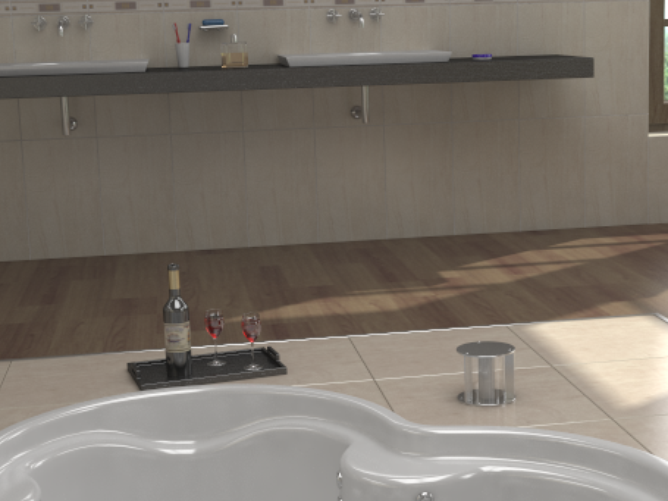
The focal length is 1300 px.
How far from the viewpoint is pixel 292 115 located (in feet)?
18.3

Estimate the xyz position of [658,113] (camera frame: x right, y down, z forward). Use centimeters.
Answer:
(150, -63, 596)

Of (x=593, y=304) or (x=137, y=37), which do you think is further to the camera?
(x=137, y=37)

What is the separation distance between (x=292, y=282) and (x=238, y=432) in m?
1.47

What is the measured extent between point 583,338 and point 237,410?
1099 mm

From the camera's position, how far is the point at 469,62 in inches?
202

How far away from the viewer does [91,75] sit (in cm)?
496

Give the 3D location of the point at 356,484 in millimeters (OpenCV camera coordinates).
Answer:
(51, 530, 2963)

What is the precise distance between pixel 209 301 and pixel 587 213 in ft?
6.69

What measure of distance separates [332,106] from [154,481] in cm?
255

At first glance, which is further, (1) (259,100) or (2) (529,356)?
(1) (259,100)

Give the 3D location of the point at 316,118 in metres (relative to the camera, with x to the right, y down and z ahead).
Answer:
(-0.07, -0.57, 5.60)

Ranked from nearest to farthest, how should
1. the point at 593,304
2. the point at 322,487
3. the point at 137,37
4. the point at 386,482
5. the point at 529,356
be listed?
the point at 386,482, the point at 322,487, the point at 529,356, the point at 593,304, the point at 137,37

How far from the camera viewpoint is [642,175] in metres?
5.83

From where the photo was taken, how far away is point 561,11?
565 centimetres

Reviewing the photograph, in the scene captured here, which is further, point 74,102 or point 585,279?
point 74,102

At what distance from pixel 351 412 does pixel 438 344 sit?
2.22 ft

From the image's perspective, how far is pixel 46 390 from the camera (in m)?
3.57

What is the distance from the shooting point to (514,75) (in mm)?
5169

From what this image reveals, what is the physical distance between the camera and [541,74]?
5179mm

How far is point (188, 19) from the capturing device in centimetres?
545

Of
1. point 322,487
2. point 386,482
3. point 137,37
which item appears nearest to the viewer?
point 386,482

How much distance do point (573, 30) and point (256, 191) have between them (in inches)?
61.5
